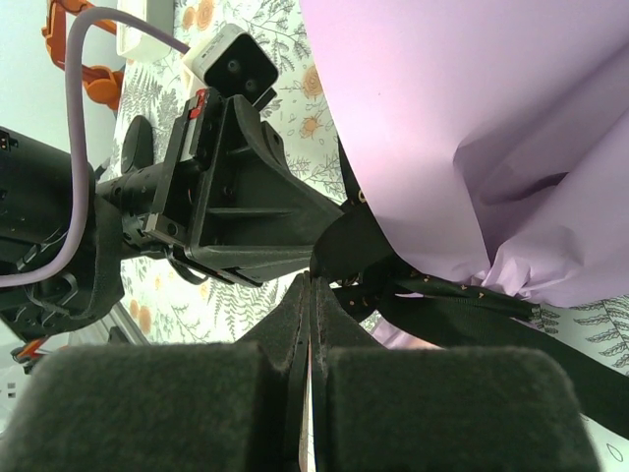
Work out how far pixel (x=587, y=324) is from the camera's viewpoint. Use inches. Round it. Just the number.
7

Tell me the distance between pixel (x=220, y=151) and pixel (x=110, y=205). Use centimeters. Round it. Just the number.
8

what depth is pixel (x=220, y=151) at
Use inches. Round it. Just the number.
8

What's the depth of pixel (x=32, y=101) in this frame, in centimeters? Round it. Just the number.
61

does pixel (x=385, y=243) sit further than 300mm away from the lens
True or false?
False

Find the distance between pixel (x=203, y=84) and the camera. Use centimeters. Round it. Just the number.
24

